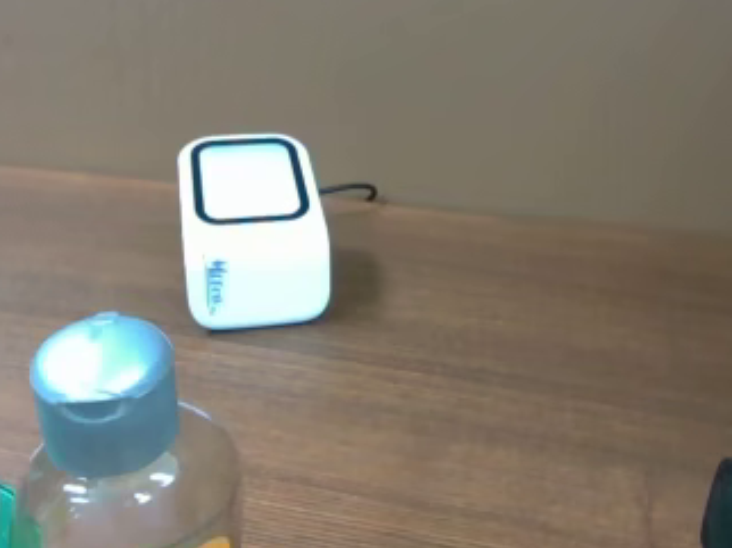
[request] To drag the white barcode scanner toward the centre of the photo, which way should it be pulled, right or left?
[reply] right
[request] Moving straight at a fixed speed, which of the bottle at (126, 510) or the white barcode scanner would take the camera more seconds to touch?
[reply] the white barcode scanner
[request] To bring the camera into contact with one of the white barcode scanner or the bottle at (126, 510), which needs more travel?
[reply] the white barcode scanner
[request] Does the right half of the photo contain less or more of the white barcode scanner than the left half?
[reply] less
